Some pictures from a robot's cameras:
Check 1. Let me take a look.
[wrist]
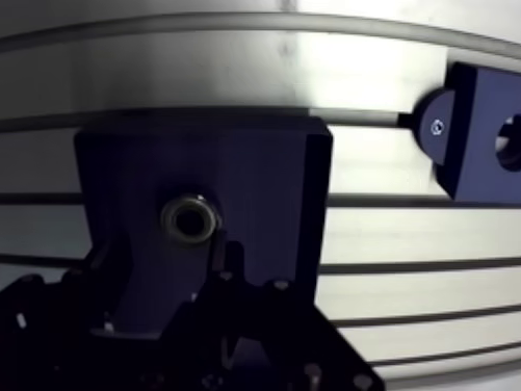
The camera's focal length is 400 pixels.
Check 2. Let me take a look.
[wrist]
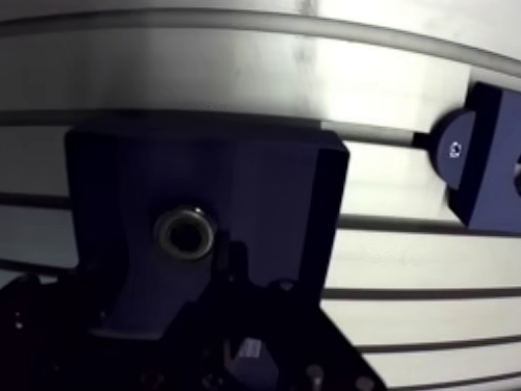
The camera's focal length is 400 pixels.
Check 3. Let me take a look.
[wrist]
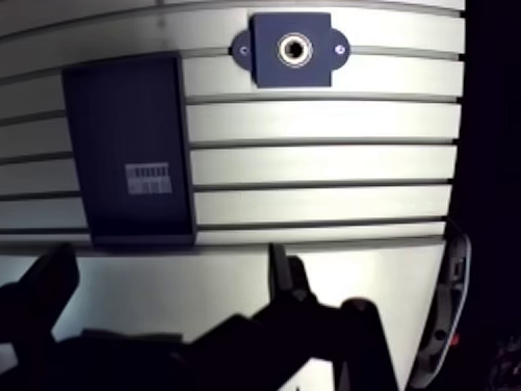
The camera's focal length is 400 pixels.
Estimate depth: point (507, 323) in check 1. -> 28.7 centimetres.
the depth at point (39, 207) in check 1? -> Around 22.9 centimetres.
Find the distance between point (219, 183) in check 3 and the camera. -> Somewhere near 44.4 centimetres.
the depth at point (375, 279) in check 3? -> Roughly 48.6 centimetres from the viewpoint.
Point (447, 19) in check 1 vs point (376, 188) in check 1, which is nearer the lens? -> Looks like point (447, 19) in check 1.
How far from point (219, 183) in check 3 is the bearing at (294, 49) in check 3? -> They're about 16.9 centimetres apart.
